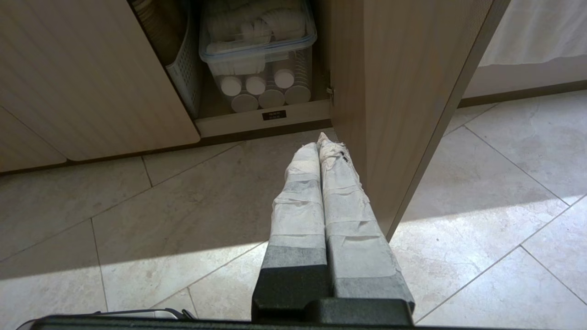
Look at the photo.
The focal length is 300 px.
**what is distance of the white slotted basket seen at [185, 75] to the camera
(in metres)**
approx. 0.845 metres

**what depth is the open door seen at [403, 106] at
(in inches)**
approx. 16.3 inches

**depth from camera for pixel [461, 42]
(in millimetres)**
approx. 269 millimetres

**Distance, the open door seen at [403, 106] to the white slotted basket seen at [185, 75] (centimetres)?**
approx. 65.8 centimetres

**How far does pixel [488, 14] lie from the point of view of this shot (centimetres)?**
approx. 23.2 centimetres

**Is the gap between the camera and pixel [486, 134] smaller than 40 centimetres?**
no

